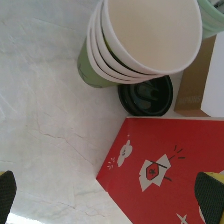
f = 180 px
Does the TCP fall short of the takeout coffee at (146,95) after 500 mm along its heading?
Nope.
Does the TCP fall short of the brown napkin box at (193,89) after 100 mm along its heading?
Yep.
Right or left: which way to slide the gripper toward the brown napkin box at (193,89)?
right
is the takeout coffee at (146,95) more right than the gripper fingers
Yep.
